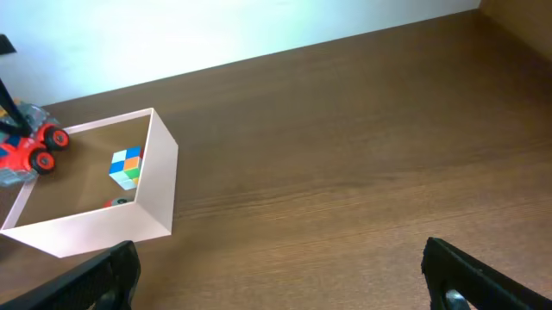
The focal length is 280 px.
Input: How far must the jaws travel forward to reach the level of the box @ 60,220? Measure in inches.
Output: 8.5 in.
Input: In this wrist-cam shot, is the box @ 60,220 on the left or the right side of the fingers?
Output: I'm going with left.
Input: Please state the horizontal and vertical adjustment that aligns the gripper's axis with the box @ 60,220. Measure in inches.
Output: Move 10.8 in to the left and 6.1 in down.
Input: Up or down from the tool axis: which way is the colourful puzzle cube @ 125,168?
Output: It's down.
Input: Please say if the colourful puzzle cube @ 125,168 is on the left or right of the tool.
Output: I'd say left.
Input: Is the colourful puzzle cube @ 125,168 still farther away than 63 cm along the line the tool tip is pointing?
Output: No
